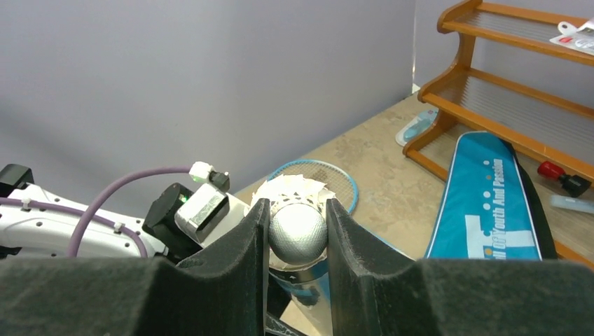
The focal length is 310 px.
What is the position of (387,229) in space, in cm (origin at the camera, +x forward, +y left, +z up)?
(61.7, -17.2, -11.6)

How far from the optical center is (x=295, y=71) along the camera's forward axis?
0.714 meters

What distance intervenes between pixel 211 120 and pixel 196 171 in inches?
17.73

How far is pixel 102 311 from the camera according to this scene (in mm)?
31

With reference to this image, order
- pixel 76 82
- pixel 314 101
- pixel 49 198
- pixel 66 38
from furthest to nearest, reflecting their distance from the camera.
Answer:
pixel 314 101
pixel 76 82
pixel 66 38
pixel 49 198

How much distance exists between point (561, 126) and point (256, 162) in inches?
25.52

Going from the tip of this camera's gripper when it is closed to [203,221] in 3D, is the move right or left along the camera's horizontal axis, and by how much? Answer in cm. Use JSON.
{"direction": "left", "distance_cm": 8.2}

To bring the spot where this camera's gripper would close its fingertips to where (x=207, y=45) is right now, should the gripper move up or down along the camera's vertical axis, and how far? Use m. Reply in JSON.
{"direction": "up", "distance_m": 0.263}

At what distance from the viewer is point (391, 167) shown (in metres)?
0.725

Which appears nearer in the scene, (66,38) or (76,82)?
(66,38)

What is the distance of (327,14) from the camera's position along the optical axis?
2.199 feet

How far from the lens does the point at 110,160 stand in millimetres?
624

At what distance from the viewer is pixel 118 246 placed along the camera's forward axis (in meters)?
0.346

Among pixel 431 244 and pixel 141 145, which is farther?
pixel 141 145

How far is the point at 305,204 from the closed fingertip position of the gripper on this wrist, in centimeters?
0.5

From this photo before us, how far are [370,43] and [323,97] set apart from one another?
0.179 meters

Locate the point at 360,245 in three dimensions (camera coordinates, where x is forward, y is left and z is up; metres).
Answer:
(0.087, -0.017, -0.021)

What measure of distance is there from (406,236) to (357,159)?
0.801 feet

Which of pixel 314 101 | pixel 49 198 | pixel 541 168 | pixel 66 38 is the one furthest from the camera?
pixel 314 101

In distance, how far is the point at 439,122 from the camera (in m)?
0.724

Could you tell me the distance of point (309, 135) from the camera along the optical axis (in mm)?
845

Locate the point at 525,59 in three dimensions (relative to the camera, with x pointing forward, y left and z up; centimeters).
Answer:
(56.5, -42.0, 21.4)

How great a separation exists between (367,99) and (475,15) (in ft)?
1.157

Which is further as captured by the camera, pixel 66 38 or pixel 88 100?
pixel 88 100

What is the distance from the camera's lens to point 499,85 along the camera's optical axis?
61.5 cm

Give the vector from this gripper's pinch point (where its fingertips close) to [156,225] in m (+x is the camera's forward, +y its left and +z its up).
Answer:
(0.162, 0.149, -0.038)

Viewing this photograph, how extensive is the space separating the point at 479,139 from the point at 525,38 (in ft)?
0.757
